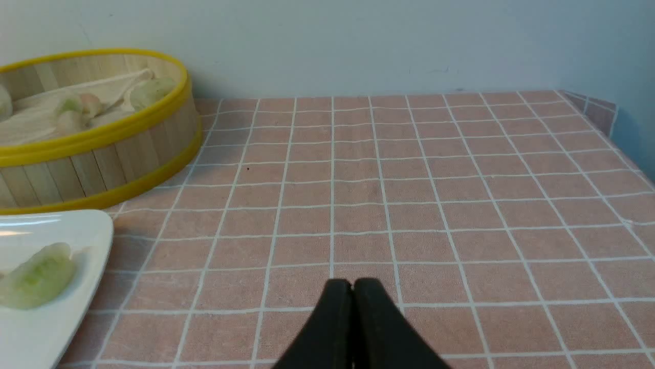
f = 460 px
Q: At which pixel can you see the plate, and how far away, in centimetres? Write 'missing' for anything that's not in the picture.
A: (76, 286), 31.9 cm
